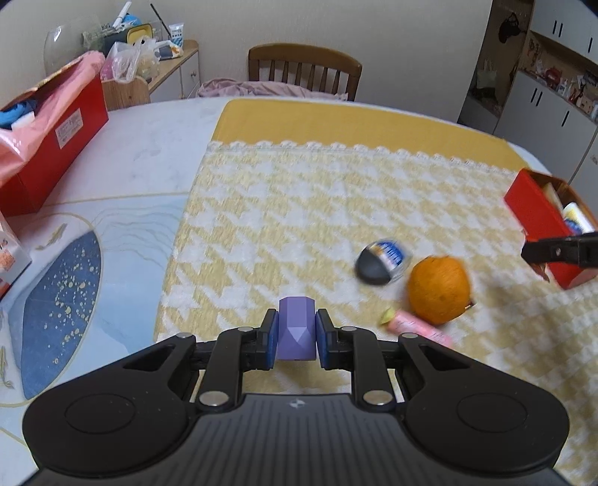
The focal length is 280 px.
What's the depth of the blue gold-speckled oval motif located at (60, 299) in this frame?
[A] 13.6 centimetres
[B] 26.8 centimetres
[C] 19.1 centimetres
C
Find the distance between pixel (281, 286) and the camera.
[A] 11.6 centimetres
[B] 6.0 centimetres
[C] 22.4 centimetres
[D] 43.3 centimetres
C
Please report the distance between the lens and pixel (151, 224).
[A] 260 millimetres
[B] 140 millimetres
A
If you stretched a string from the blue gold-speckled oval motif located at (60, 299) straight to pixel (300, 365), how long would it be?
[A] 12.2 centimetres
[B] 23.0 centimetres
B
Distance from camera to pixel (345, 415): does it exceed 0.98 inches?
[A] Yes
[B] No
A
